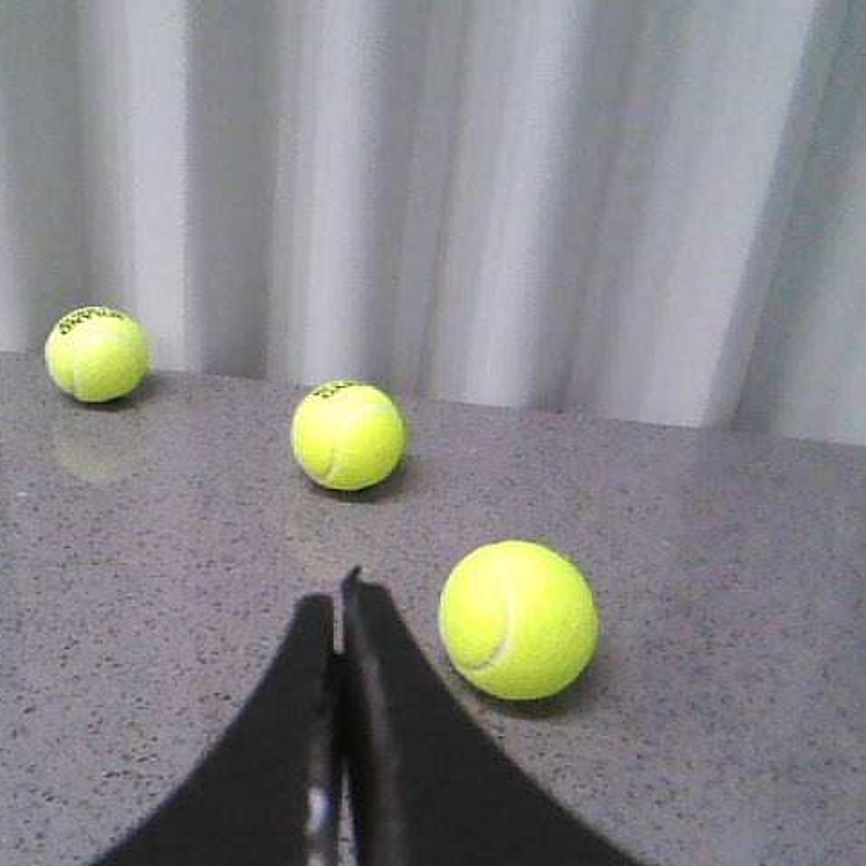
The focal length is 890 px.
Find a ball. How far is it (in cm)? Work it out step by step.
Position in the image: (518, 619)
Opposite edges: (518, 540), (518, 700)
Span in pixels = 700 - 540 = 160 px
Actual span: about 6.6 cm
Depth = focal length * actual span / span in pixels = 890 * 6.6 / 160 = 36.7 cm
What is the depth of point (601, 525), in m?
0.52
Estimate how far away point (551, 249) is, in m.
0.62
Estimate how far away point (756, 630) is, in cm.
43.9
